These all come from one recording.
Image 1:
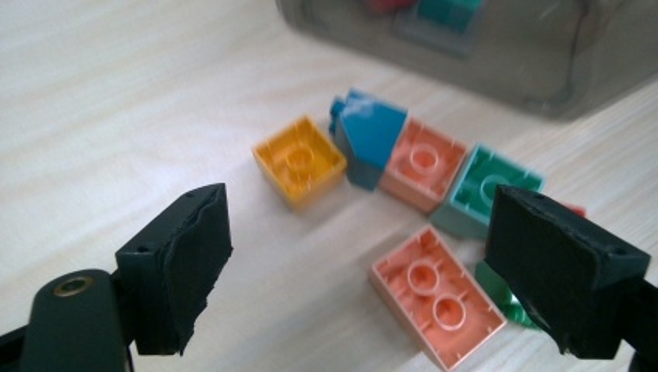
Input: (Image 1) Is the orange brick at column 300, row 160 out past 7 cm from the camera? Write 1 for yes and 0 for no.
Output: 1
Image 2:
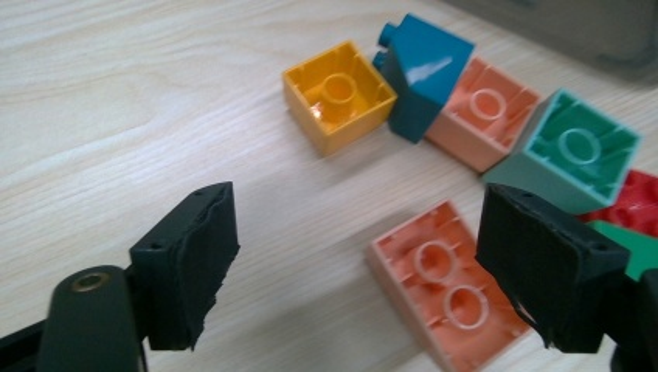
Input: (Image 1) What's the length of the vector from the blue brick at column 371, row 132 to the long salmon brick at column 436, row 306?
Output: 7.8 cm
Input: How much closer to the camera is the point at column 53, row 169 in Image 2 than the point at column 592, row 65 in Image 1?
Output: 5.7 cm
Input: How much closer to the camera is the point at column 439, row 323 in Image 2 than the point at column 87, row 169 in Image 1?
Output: 6.1 cm
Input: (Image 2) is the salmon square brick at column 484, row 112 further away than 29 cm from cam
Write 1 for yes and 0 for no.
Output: 0
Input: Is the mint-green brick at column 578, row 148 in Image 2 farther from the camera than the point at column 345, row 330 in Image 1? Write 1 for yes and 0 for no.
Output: 0
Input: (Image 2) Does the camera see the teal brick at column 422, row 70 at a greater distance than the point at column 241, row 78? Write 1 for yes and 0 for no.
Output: 0
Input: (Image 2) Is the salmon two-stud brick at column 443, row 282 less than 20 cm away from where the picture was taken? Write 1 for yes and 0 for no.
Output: 1
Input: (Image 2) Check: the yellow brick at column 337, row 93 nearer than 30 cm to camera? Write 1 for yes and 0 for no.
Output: 1
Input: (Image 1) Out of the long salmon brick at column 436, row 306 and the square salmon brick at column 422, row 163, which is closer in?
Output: The long salmon brick
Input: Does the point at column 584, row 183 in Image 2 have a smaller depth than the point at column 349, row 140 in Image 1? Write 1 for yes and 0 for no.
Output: 1
